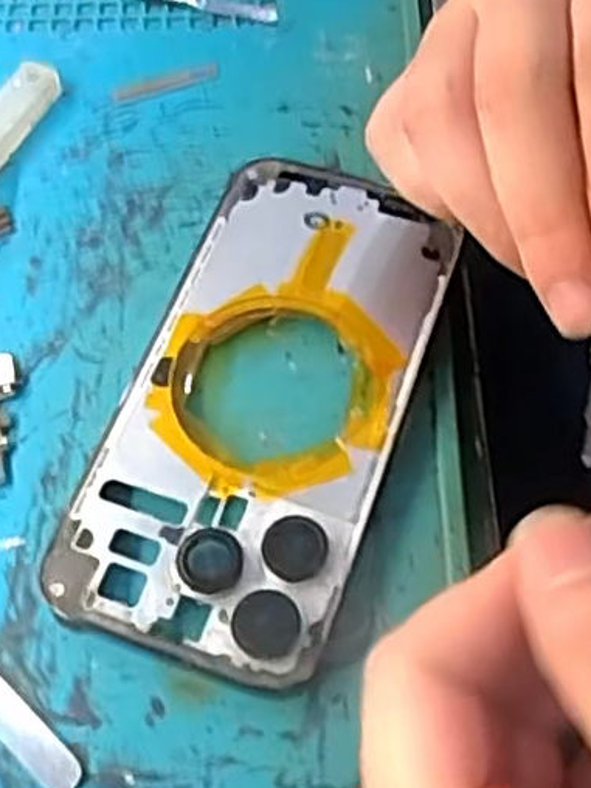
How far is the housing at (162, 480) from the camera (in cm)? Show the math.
Opposite edges: (342, 176), (164, 655)
Physical size ≈ 13.4 cm
Size in the image = √((342 - 164)² + (655 - 176)²) = 511 px
Focal length ≈ 1000 px
Depth = focal length × physical size / size in the image = 1000 × 13.4 / 511 = 26.2 cm
